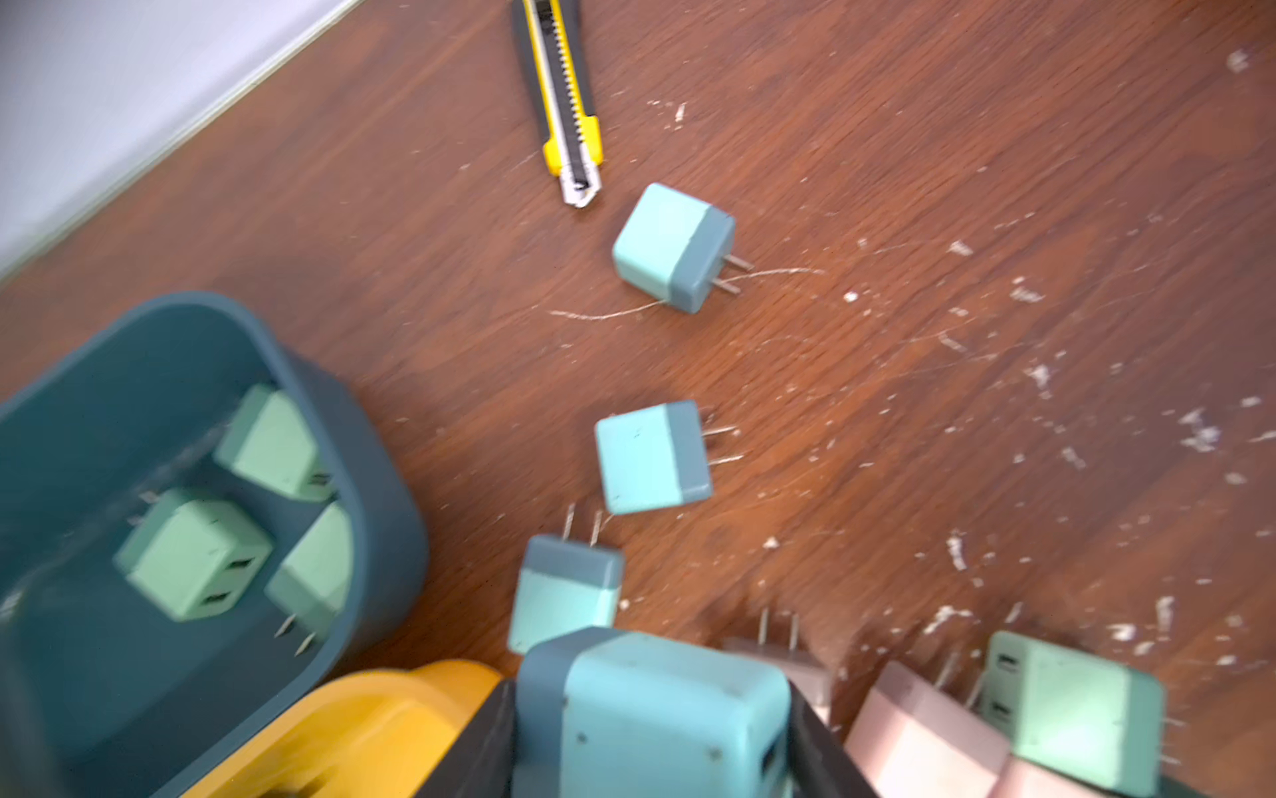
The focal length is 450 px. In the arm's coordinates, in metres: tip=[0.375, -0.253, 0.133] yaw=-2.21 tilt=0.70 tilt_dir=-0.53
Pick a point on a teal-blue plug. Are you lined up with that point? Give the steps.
Teal-blue plug: pixel (656, 712)
Spot straight below the gripper: (639, 688)
Offset right in the image ≈ 0.006 m
Offset up in the image ≈ 0.007 m, ignoring height (the point only appears below the landing spot because of the viewpoint)
Image right, in the arm's axes = (cos(yaw), sin(yaw)) = (cos(-2.21), sin(-2.21)) = (-0.597, -0.803)
Image up, in the arm's axes = (-sin(yaw), cos(yaw)) = (0.803, -0.597)
Move = offset right × image right + offset up × image up = 0.006 × (-0.597, -0.803) + 0.007 × (0.803, -0.597) = (0.002, -0.009) m
Goal = tip + move = (0.375, -0.253) + (0.002, -0.009) = (0.377, -0.262) m
Distance to move = √(0.002² + (-0.009)²) = 0.009 m
Lined up (within 0.02 m)? 0.009 < 0.02, so yes
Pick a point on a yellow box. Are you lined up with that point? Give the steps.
Yellow box: pixel (386, 719)
Spot straight below the gripper: (639, 688)
Offset right in the image ≈ -0.127 m
Offset up in the image ≈ -0.044 m
Image right, in the arm's axes = (cos(yaw), sin(yaw)) = (cos(-2.21), sin(-2.21)) = (-0.597, -0.803)
Image up, in the arm's axes = (-sin(yaw), cos(yaw)) = (0.803, -0.597)
Move = offset right × image right + offset up × image up = -0.127 × (-0.597, -0.803) + (-0.044) × (0.803, -0.597) = (0.040, 0.128) m
Goal = tip + move = (0.375, -0.253) + (0.040, 0.128) = (0.415, -0.125) m
Distance to move = √(0.040² + 0.128²) = 0.134 m
Lined up (within 0.02 m)? 0.134 ≥ 0.02, so no
